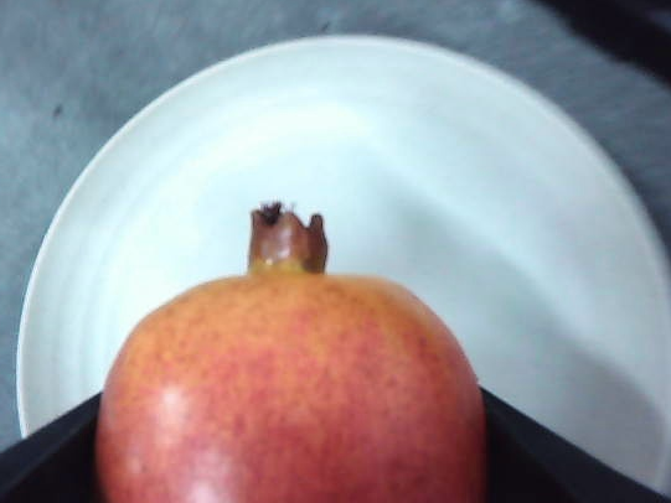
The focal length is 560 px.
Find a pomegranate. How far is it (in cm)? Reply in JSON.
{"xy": [293, 416], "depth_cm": 8.0}
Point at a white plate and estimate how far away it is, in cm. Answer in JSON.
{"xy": [458, 188], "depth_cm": 19.1}
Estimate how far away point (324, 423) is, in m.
0.080
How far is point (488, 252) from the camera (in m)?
0.185
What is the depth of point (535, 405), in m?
0.167
